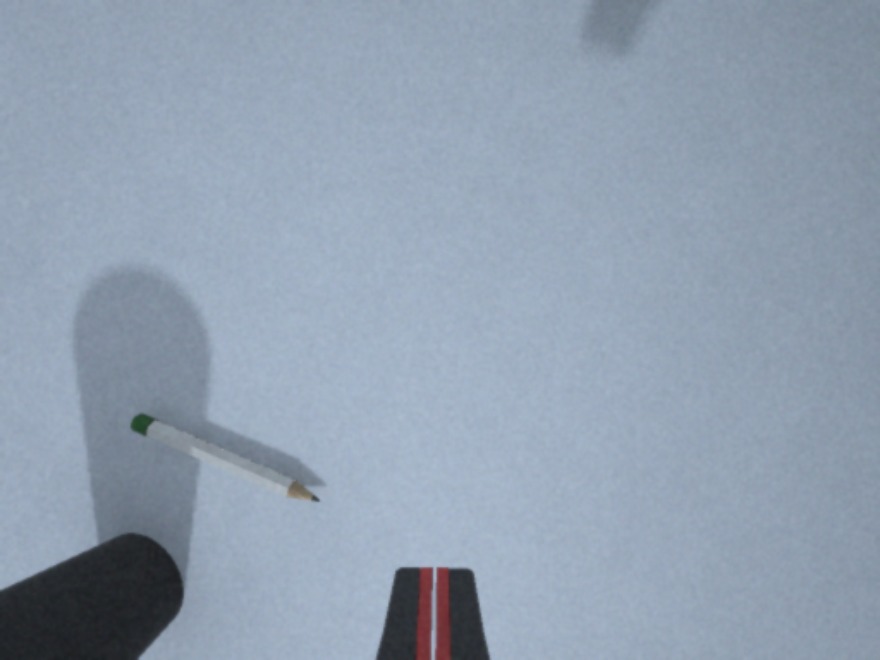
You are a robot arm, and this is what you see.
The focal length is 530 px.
- Give the depth of the cup at <93, 604> relative to the camera. Round it.
- ~21 centimetres
- Say whether the arm needs to shift left or right to align with the cup at <93, 604>.
- left
- In your own frame, how far and which ways do you need to move to touch pixel <659, 97>? Round it.
- right 7 centimetres / up 11 centimetres / forward 9 centimetres
- What is the fingertip distance to the pencil at <220, 458>? Round it.
- ~15 centimetres
- Must the jaws be moved left so they line up with pixel <91, 552>? Reply YES or NO.
- YES
- what sideways move puts the gripper in line with pixel <746, 54>? Round it.
- right 9 centimetres
